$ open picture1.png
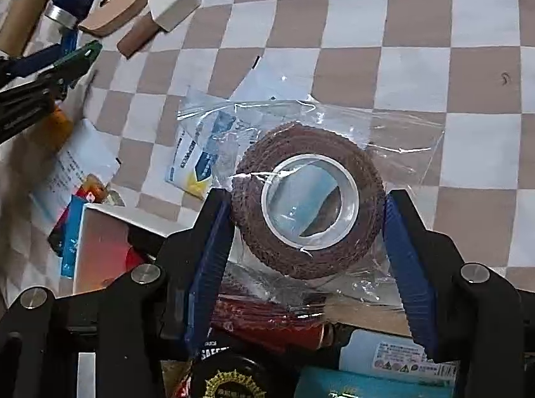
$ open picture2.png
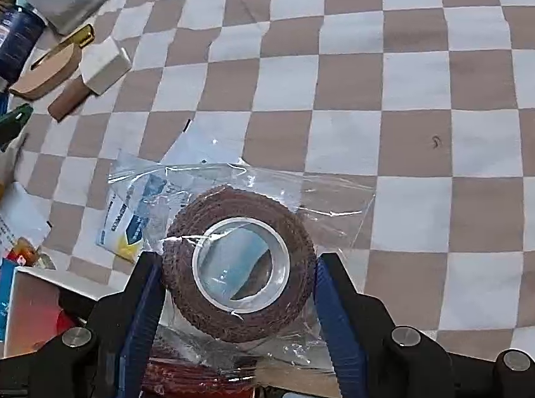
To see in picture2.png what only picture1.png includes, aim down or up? down
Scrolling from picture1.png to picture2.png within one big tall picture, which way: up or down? up
